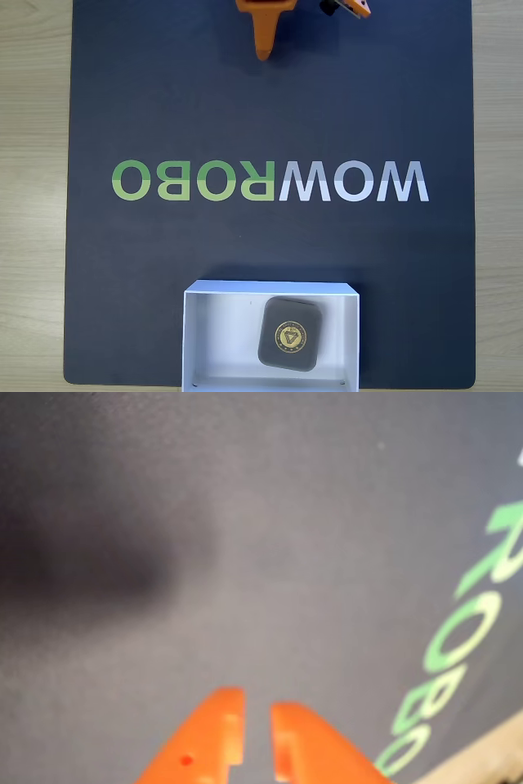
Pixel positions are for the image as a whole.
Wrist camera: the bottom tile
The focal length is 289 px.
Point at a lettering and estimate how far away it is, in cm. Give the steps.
Pixel: (479, 600)
Edges: (427, 672), (497, 592)
Size in pixels = √((497 - 427)² + (672 - 592)²) = 106 px
Actual size ≈ 11.3 cm
Depth = focal length × actual size / size in pixels = 289 × 11.3 / 106 = 30.8 cm
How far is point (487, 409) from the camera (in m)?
0.183
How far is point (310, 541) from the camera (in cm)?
16.7
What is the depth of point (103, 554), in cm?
12.0
